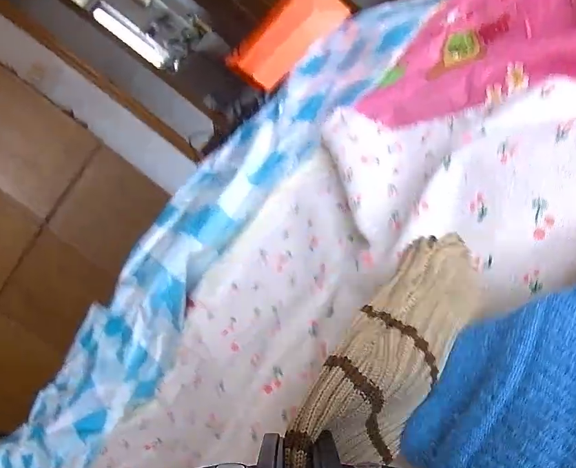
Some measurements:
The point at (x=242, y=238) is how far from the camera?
0.534 metres
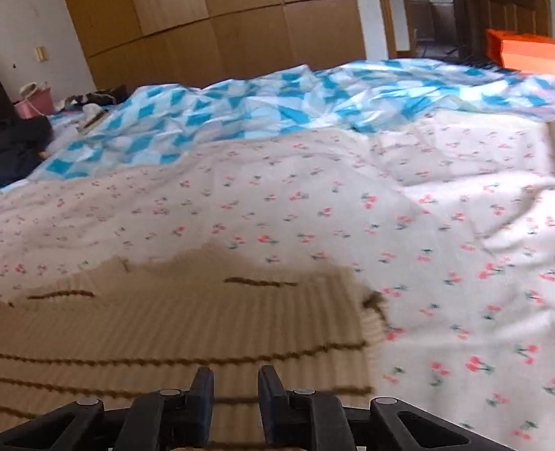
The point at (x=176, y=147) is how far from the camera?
0.670 metres
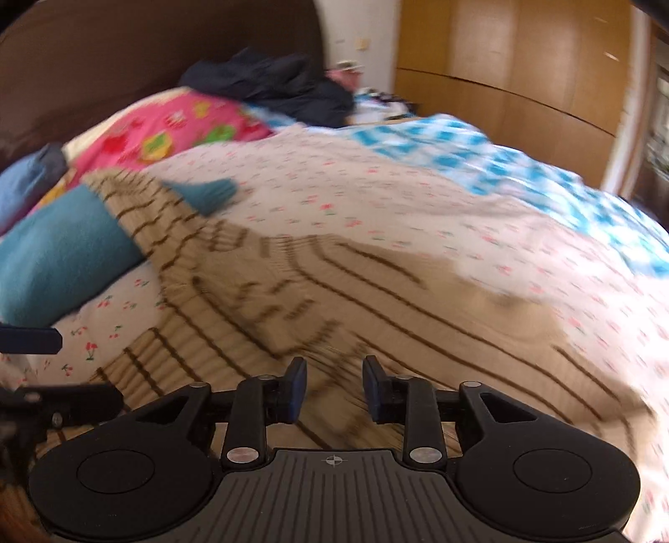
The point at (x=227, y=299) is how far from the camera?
0.236 metres
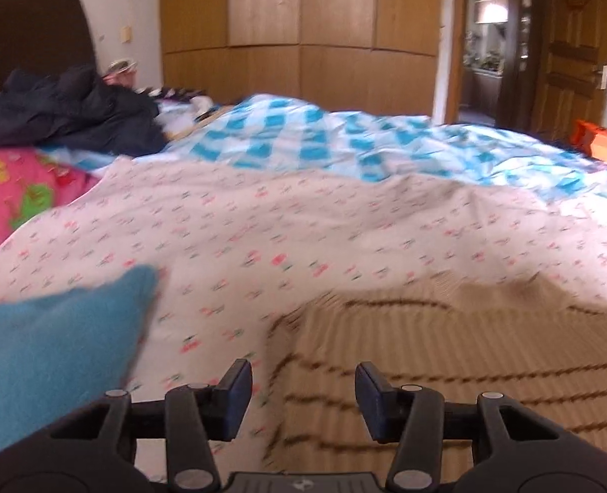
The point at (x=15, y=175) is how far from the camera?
0.433 metres
